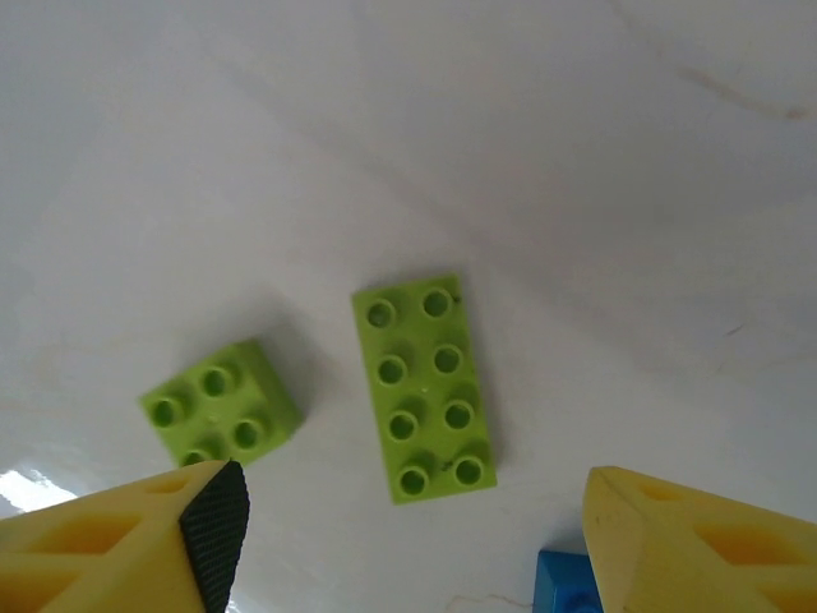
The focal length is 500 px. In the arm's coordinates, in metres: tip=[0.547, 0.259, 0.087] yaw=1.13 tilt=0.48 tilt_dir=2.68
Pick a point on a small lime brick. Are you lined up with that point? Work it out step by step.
Small lime brick: at (220, 415)
Where the gripper would land: (410, 427)
Error right in the picture ≈ -0.053 m
Error up in the picture ≈ 0.004 m
Picture right, in the arm's axes = (cos(yaw), sin(yaw)) = (cos(1.13), sin(1.13)) = (0.427, 0.904)
Picture up, in the arm's axes = (-sin(yaw), cos(yaw)) = (-0.904, 0.427)
Move = error right × picture right + error up × picture up = -0.053 × (0.427, 0.904) + 0.004 × (-0.904, 0.427) = (-0.026, -0.046) m
New position = tip + move = (0.547, 0.259) + (-0.026, -0.046) = (0.521, 0.213) m
Length of the move = √((-0.026)² + (-0.046)²) = 0.053 m
Lined up (within 0.02 m)? 0.053 ≥ 0.02, so no
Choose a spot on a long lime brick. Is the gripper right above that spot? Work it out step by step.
Long lime brick: at (424, 387)
Where the gripper would land: (410, 427)
Error right in the picture ≈ 0.004 m
Error up in the picture ≈ 0.011 m
Picture right, in the arm's axes = (cos(yaw), sin(yaw)) = (cos(1.13), sin(1.13)) = (0.427, 0.904)
Picture up, in the arm's axes = (-sin(yaw), cos(yaw)) = (-0.904, 0.427)
Move = error right × picture right + error up × picture up = 0.004 × (0.427, 0.904) + 0.011 × (-0.904, 0.427) = (-0.008, 0.008) m
New position = tip + move = (0.547, 0.259) + (-0.008, 0.008) = (0.539, 0.267) m
Length of the move = √((-0.008)² + 0.008²) = 0.011 m
Lined up (within 0.02 m)? 0.011 < 0.02, so yes
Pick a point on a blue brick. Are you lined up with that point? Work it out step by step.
Blue brick: at (575, 585)
Where the gripper would land: (410, 427)
Error right in the picture ≈ 0.046 m
Error up in the picture ≈ -0.044 m
Picture right, in the arm's axes = (cos(yaw), sin(yaw)) = (cos(1.13), sin(1.13)) = (0.427, 0.904)
Picture up, in the arm's axes = (-sin(yaw), cos(yaw)) = (-0.904, 0.427)
Move = error right × picture right + error up × picture up = 0.046 × (0.427, 0.904) + (-0.044) × (-0.904, 0.427) = (0.059, 0.023) m
New position = tip + move = (0.547, 0.259) + (0.059, 0.023) = (0.606, 0.282) m
Length of the move = √(0.059² + 0.023²) = 0.063 m
Lined up (within 0.02 m)? 0.063 ≥ 0.02, so no
